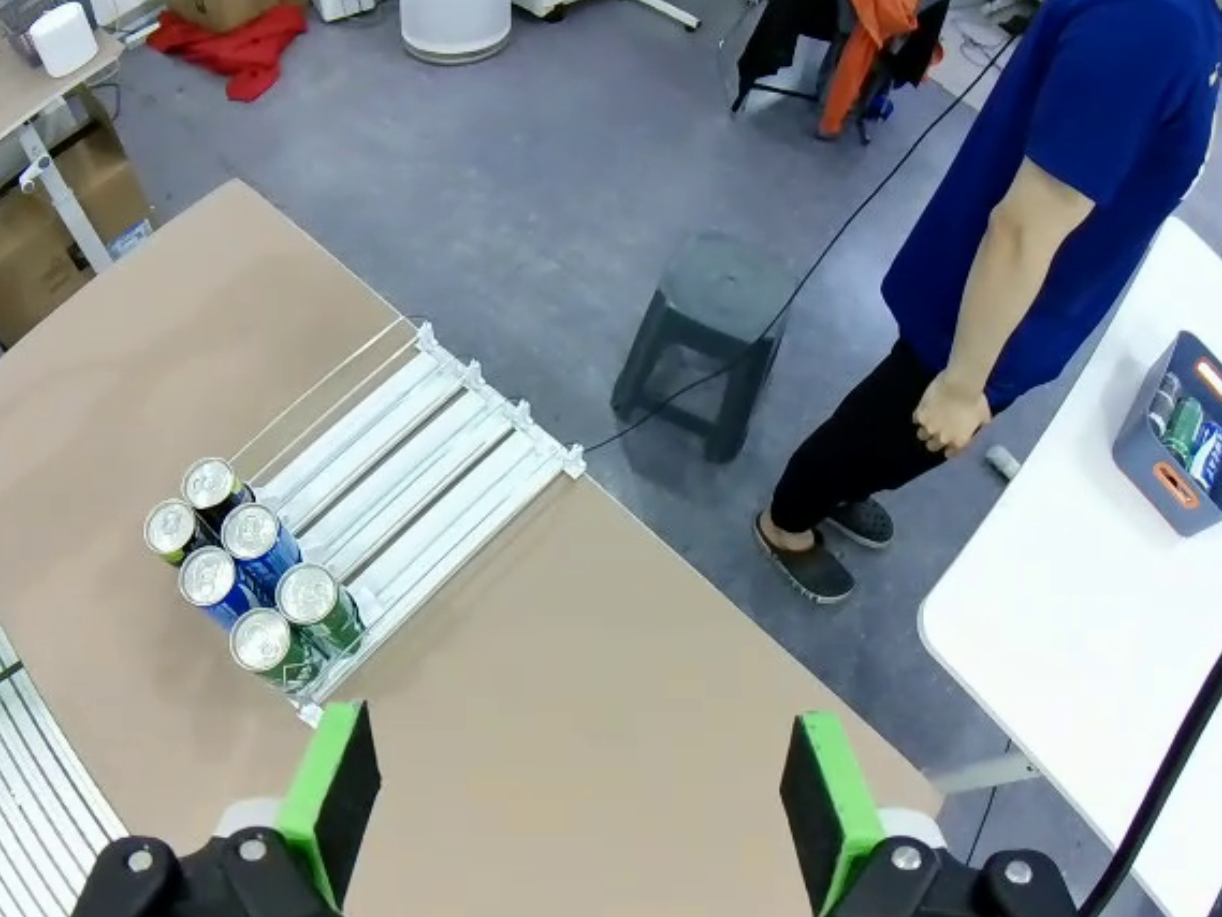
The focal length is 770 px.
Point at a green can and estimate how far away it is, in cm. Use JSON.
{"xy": [314, 600], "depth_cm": 59.7}
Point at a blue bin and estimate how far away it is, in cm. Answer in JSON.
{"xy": [1158, 475], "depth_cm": 80.3}
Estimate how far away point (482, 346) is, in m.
1.923
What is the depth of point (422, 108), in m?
2.257
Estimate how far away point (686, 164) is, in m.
2.209
